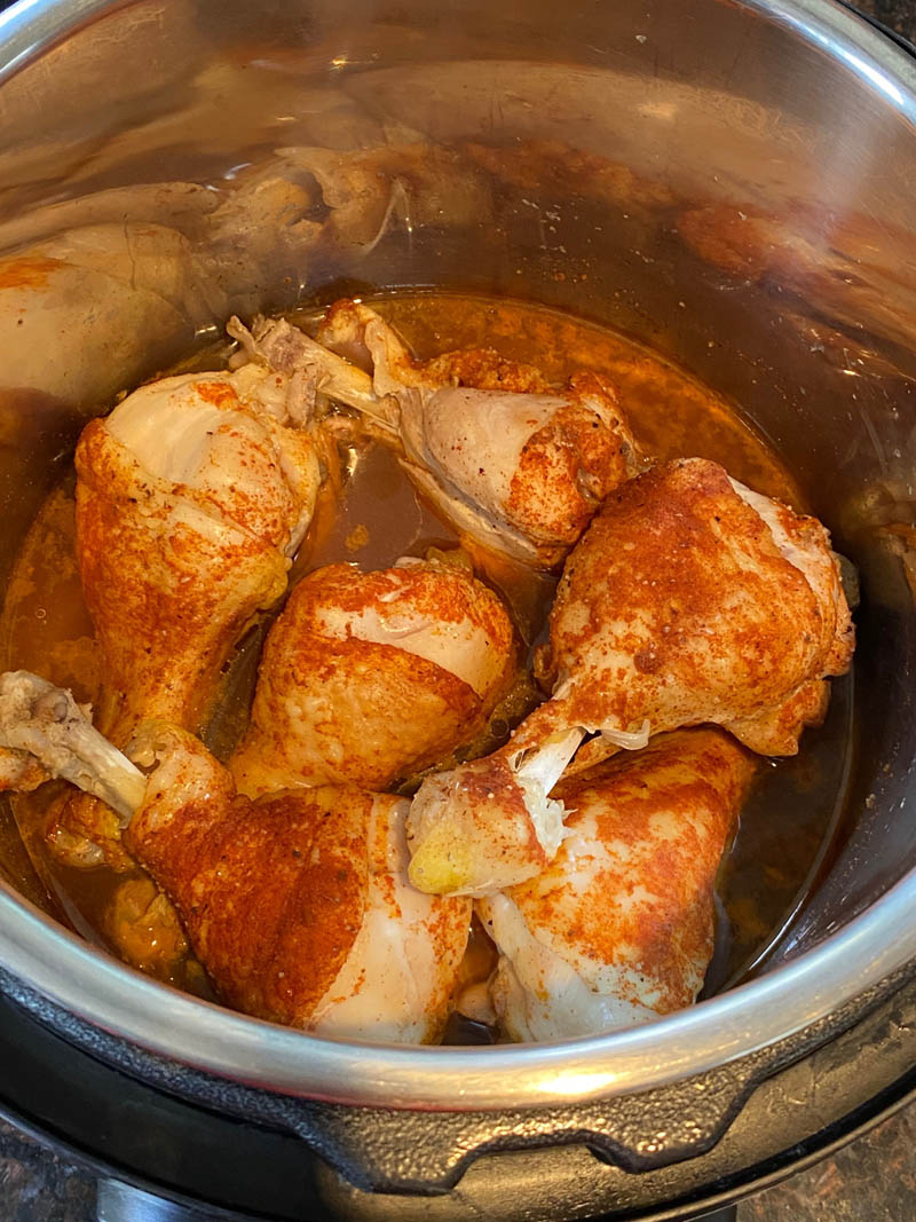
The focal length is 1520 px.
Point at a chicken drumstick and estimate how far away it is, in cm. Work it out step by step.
Pixel: (650, 660)
Edges: (412, 880), (804, 517)
Size in the image = √((804 − 412)² + (880 − 517)²) = 534 px
True size ≈ 12.3 cm
Depth = focal length × true size ÷ size in the image = 1520 × 12.3 ÷ 534 = 35.0 cm
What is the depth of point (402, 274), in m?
0.438
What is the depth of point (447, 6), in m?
0.356
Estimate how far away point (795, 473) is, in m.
0.424
